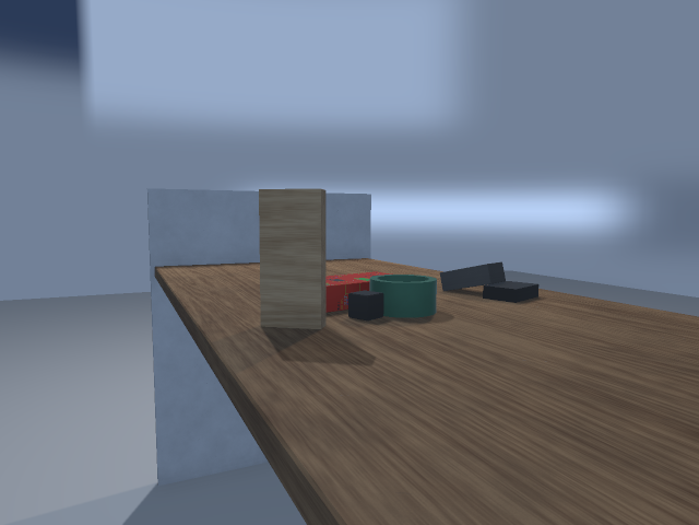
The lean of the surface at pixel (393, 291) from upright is 0 degrees.
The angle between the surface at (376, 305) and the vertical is 0 degrees.
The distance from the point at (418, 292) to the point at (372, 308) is 6.9 cm.
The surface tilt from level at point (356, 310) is 90 degrees.
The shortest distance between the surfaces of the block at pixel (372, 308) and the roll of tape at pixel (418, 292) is 0.7 cm.
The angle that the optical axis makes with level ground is 6 degrees.
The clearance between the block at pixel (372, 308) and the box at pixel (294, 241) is 5.4 cm.
